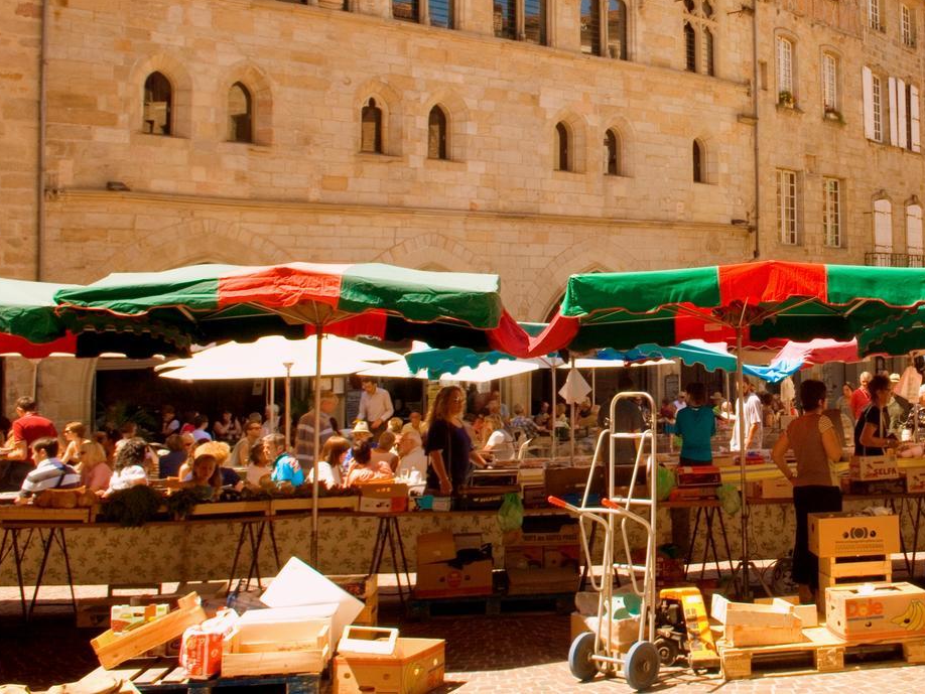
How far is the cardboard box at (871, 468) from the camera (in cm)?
1002.3
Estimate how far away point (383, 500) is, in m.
9.52
